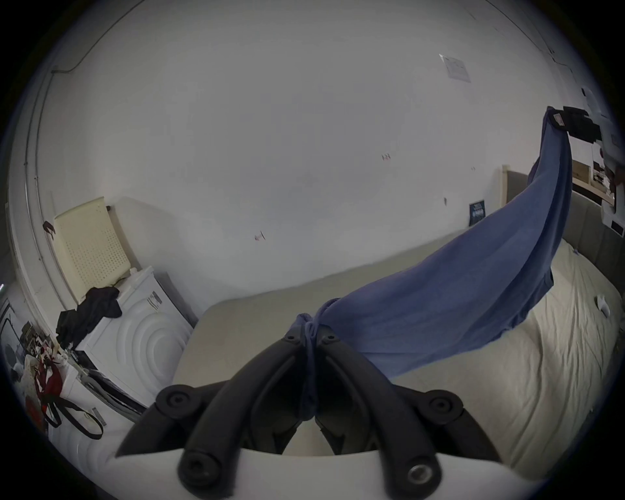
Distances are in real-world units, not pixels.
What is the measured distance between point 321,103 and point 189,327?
1.29 m

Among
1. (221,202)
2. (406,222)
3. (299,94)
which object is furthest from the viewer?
(406,222)

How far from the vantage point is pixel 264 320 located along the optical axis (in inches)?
27.16

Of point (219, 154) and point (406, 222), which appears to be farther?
point (406, 222)

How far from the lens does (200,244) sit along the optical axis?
2.594 ft

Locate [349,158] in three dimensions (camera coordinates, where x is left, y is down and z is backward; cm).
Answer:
(-15.0, -38.4, -69.8)

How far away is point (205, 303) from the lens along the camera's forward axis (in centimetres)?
93.4

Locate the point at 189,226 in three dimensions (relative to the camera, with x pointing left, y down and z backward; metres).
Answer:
(0.584, -0.117, -0.748)

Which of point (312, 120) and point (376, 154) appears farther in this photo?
point (376, 154)

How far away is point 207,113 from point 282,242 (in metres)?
0.67

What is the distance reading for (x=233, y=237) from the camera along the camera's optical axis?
31.31 inches

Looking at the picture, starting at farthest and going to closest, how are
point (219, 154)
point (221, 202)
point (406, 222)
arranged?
point (406, 222) > point (221, 202) > point (219, 154)

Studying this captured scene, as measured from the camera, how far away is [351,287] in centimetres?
74.3

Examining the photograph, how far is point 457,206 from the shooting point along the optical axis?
83.2 centimetres

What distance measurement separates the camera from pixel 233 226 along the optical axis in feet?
2.54

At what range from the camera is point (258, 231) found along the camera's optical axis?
79.5 centimetres

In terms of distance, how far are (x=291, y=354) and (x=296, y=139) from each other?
0.76 m

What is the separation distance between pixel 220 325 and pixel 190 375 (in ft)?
0.87

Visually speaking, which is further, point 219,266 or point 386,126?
point 219,266

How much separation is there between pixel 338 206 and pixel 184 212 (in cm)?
71.4

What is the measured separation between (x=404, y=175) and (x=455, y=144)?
40.7 centimetres

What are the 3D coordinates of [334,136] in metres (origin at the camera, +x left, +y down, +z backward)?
(-0.087, -0.465, -0.655)

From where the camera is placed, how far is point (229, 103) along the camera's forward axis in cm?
54.8
